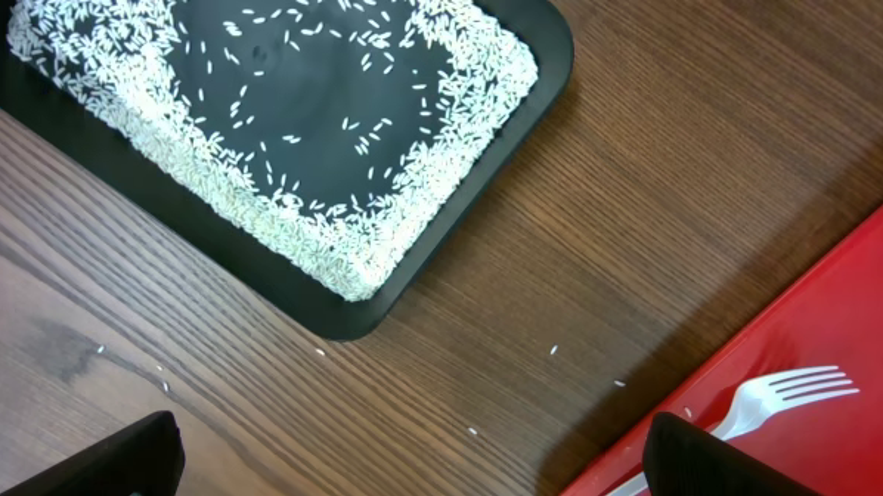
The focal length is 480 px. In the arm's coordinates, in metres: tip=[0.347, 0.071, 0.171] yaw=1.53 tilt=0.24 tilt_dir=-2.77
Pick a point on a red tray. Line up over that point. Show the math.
Red tray: at (821, 326)
Going straight down, the gripper lands at: (447, 253)
Offset right in the picture ≈ 0.204 m
Offset up in the picture ≈ -0.034 m
Picture right, in the arm's axes = (cos(yaw), sin(yaw)) = (cos(1.53), sin(1.53)) = (0.041, 0.999)
Picture up, in the arm's axes = (-sin(yaw), cos(yaw)) = (-0.999, 0.041)
Move = offset right × picture right + offset up × picture up = 0.204 × (0.041, 0.999) + (-0.034) × (-0.999, 0.041) = (0.042, 0.202) m
New position = tip + move = (0.347, 0.071) + (0.042, 0.202) = (0.389, 0.273) m
Length of the move = √(0.042² + 0.202²) = 0.206 m
Lined up before moving (within 0.02 m)? 0.206 ≥ 0.02, so no
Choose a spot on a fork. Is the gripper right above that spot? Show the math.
Fork: at (772, 393)
Going straight down, the gripper lands at: (447, 253)
Offset right in the picture ≈ 0.185 m
Offset up in the picture ≈ -0.074 m
Picture right, in the arm's axes = (cos(yaw), sin(yaw)) = (cos(1.53), sin(1.53)) = (0.041, 0.999)
Picture up, in the arm's axes = (-sin(yaw), cos(yaw)) = (-0.999, 0.041)
Move = offset right × picture right + offset up × picture up = 0.185 × (0.041, 0.999) + (-0.074) × (-0.999, 0.041) = (0.082, 0.182) m
New position = tip + move = (0.347, 0.071) + (0.082, 0.182) = (0.429, 0.253) m
Length of the move = √(0.082² + 0.182²) = 0.200 m
Lined up (within 0.02 m)? 0.200 ≥ 0.02, so no
